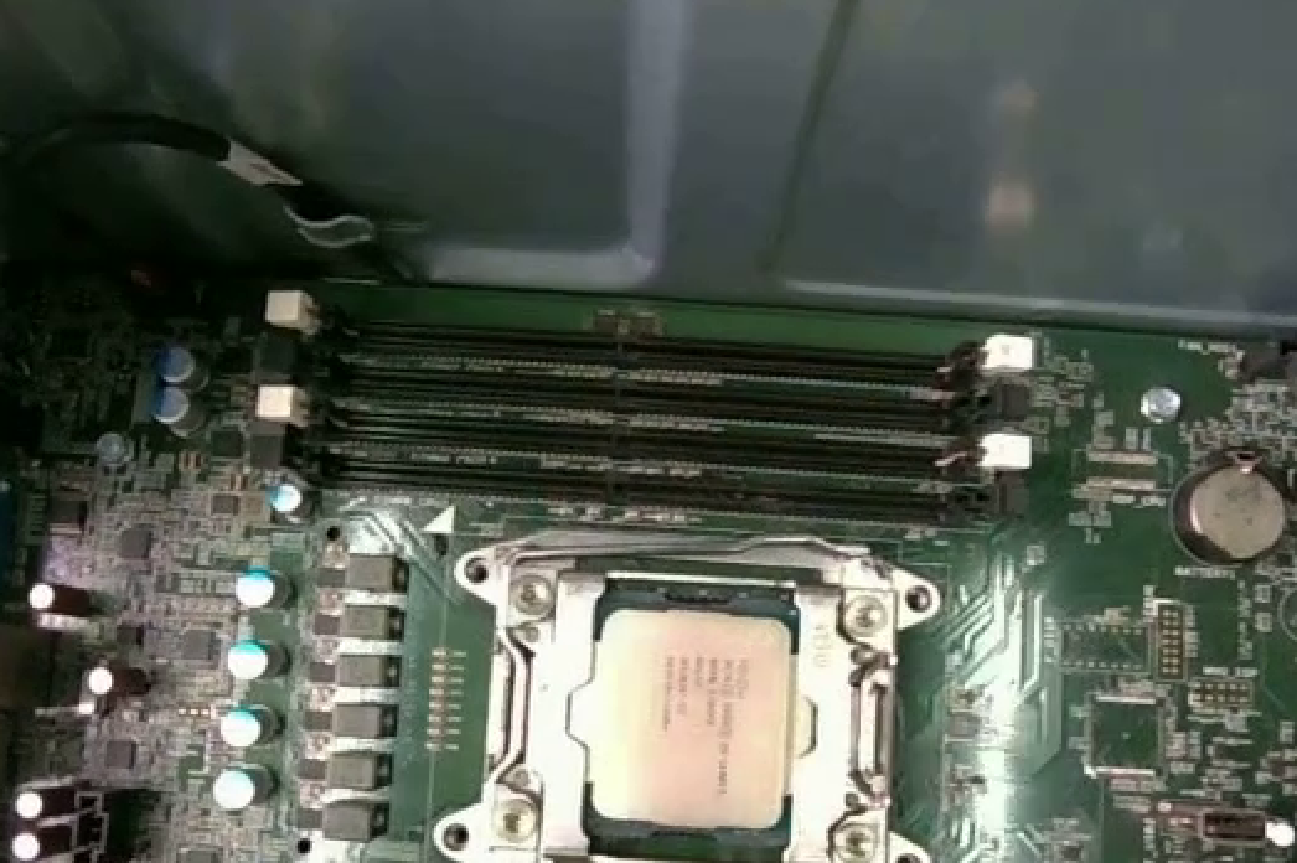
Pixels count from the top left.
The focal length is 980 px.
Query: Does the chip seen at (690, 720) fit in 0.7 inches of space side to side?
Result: No
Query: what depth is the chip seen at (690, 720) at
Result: 8 inches
